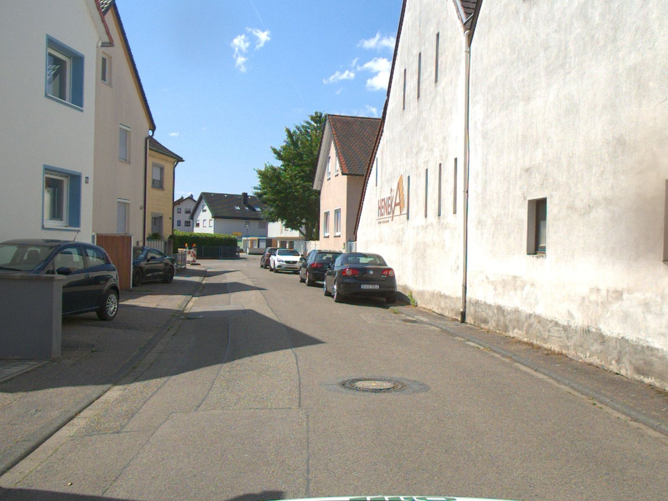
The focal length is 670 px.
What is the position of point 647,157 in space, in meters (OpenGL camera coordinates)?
(3.80, 1.08, -7.98)

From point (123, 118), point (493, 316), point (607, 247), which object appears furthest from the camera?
point (123, 118)

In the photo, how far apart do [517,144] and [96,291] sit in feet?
26.8

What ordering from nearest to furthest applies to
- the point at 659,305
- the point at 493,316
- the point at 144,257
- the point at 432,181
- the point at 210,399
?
the point at 210,399 → the point at 659,305 → the point at 493,316 → the point at 432,181 → the point at 144,257

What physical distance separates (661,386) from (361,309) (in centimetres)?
987

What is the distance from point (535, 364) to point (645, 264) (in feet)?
7.15

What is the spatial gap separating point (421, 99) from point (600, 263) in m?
10.5

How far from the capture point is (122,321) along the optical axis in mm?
13791

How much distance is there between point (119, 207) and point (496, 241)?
64.2 feet

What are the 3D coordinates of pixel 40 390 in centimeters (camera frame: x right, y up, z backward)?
(-309, -141, -727)

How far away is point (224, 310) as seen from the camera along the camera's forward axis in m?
16.6

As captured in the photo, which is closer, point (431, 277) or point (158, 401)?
point (158, 401)

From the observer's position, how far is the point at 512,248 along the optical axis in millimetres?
12097

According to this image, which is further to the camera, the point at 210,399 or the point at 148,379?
the point at 148,379

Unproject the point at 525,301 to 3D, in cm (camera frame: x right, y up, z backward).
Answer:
(331, -84, -1154)

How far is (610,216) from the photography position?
8.87 meters

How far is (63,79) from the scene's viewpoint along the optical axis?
682 inches

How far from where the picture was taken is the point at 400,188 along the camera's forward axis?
68.8ft

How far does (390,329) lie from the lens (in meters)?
13.0

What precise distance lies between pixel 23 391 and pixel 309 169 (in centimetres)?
4299

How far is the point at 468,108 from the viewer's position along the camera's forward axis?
14.5m

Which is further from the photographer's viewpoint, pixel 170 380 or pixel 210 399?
pixel 170 380

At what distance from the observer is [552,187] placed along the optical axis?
34.8 feet
